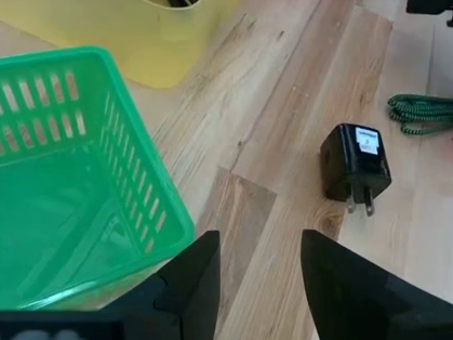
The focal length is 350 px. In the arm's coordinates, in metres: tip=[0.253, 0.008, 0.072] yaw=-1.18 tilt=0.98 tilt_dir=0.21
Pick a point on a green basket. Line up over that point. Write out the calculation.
Green basket: at (4, 193)
Going straight down, the gripper lands at: (213, 313)
Error right in the image: about -0.112 m
Error up in the image: about 0.051 m
Image right, in the arm's axes = (cos(yaw), sin(yaw)) = (cos(-1.18), sin(-1.18)) = (0.381, -0.925)
Image up, in the arm's axes = (-sin(yaw), cos(yaw)) = (0.925, 0.381)
Move = error right * image right + error up * image up = -0.112 * (0.381, -0.925) + 0.051 * (0.925, 0.381) = (0.005, 0.123) m
Goal = tip + move = (0.253, 0.008) + (0.005, 0.123) = (0.258, 0.131) m
Distance to move = sqrt(0.005^2 + 0.123^2) = 0.123 m
Lined up before the move (within 0.02 m)? 0.123 >= 0.02, so no
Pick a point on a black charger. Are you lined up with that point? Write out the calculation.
Black charger: at (357, 166)
Going straight down, the gripper lands at: (213, 313)
Error right in the image: about 0.074 m
Error up in the image: about 0.077 m
Image right, in the arm's axes = (cos(yaw), sin(yaw)) = (cos(-1.18), sin(-1.18)) = (0.381, -0.925)
Image up, in the arm's axes = (-sin(yaw), cos(yaw)) = (0.925, 0.381)
Move = error right * image right + error up * image up = 0.074 * (0.381, -0.925) + 0.077 * (0.925, 0.381) = (0.099, -0.039) m
Goal = tip + move = (0.253, 0.008) + (0.099, -0.039) = (0.352, -0.031) m
Distance to move = sqrt(0.099^2 + (-0.039)^2) = 0.106 m
Lined up (within 0.02 m)? 0.106 >= 0.02, so no
